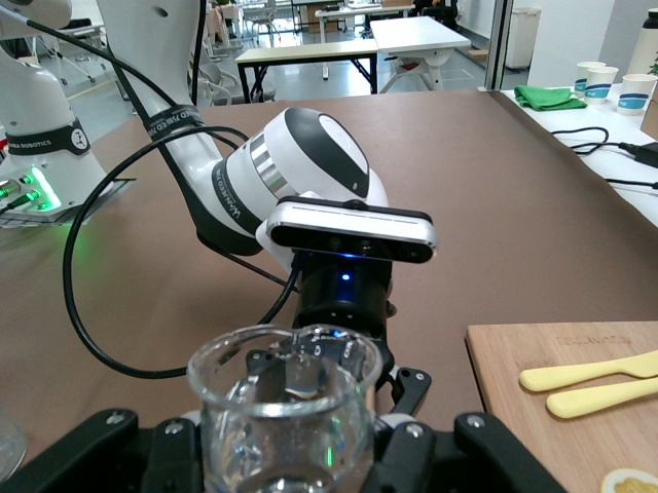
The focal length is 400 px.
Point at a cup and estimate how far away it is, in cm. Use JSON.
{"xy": [286, 394], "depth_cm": 13.6}
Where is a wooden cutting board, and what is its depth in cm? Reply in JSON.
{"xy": [583, 447], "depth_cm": 30.7}
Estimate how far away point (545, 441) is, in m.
0.31
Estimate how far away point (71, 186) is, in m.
0.74
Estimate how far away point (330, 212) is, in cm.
25.0
